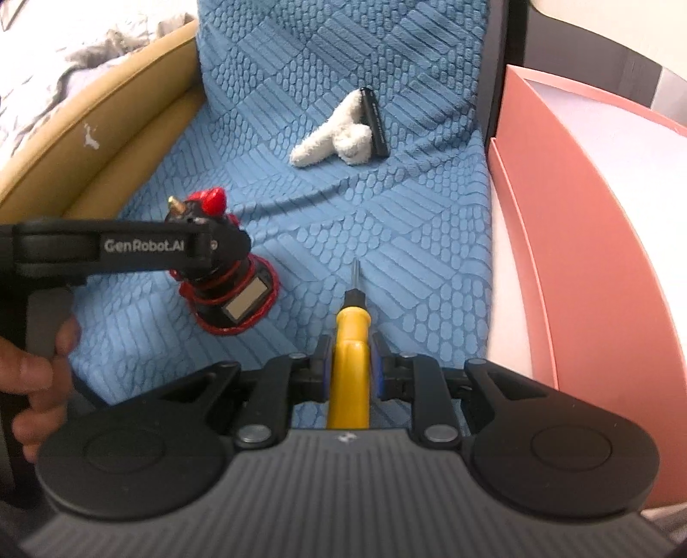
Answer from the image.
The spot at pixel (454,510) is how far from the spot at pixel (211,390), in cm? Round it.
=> Estimated: 6 cm.
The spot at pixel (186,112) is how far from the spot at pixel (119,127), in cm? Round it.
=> Estimated: 12 cm.
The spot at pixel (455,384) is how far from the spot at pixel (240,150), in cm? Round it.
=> Estimated: 37 cm.
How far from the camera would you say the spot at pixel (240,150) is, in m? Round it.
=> About 0.36 m from the camera.
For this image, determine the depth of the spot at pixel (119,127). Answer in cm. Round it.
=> Maybe 25 cm.
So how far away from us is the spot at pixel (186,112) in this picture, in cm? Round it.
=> Approximately 35 cm.
